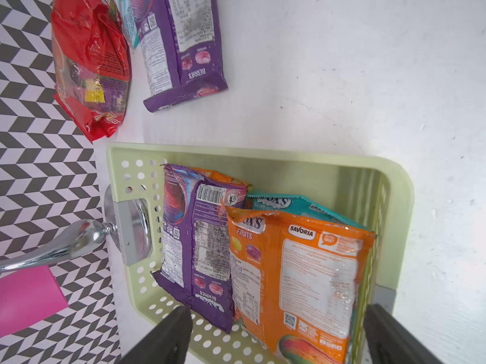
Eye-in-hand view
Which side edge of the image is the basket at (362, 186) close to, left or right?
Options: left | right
right

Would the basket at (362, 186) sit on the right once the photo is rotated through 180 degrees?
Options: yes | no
no

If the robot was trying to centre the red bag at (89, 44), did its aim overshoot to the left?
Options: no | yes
no

